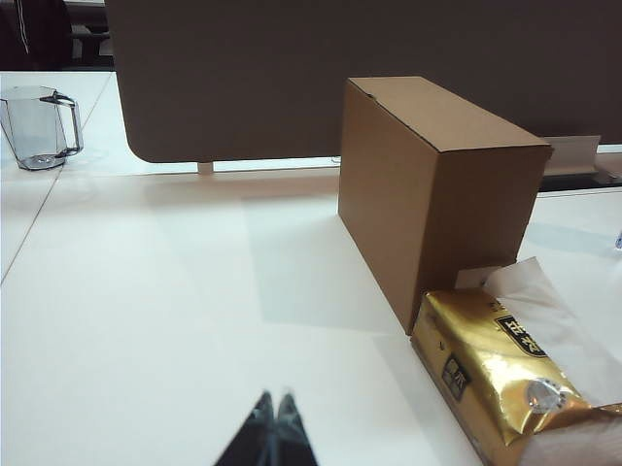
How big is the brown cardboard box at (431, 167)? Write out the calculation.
Physical size ≈ 20.7 cm
Opposite edges: (387, 299), (456, 95)
Size in the image = √((456 − 387)² + (299 − 95)²) = 215 px
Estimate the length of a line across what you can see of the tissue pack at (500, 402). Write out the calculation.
Physical size ≈ 7.8 cm
Opposite edges: (470, 439), (546, 349)
Size in the image = √((546 − 470)² + (439 − 349)²) = 118 px
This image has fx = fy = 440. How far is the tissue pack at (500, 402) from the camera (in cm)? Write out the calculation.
Depth = focal length × physical size ÷ size in the image = 440 × 7.8 ÷ 118 = 29.1 cm
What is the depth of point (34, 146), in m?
0.622
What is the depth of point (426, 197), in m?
0.328
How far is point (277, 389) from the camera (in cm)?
33.2
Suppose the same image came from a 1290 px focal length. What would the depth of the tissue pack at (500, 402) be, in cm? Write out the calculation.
Depth = focal length × physical size ÷ size in the image = 1290 × 7.8 ÷ 118 = 85.3 cm
